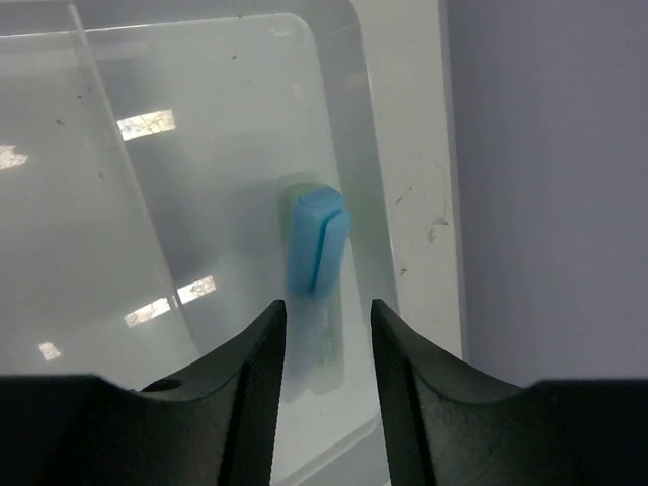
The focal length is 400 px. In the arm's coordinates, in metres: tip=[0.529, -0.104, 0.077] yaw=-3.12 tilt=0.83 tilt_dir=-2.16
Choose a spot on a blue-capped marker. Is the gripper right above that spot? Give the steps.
Blue-capped marker: at (316, 253)
Spot straight below the gripper: (266, 262)
Error right in the picture ≈ 0.016 m
Error up in the picture ≈ 0.007 m
Picture right, in the arm's axes = (cos(yaw), sin(yaw)) = (cos(-3.12), sin(-3.12)) = (-1.000, -0.022)
Picture up, in the arm's axes = (-sin(yaw), cos(yaw)) = (0.022, -1.000)
Move = error right × picture right + error up × picture up = 0.016 × (-1.000, -0.022) + 0.007 × (0.022, -1.000) = (-0.016, -0.007) m
Goal = tip + move = (0.529, -0.104) + (-0.016, -0.007) = (0.513, -0.111) m
Length of the move = √((-0.016)² + (-0.007)²) = 0.017 m
Lined up (within 0.02 m)? 0.017 < 0.02, so yes
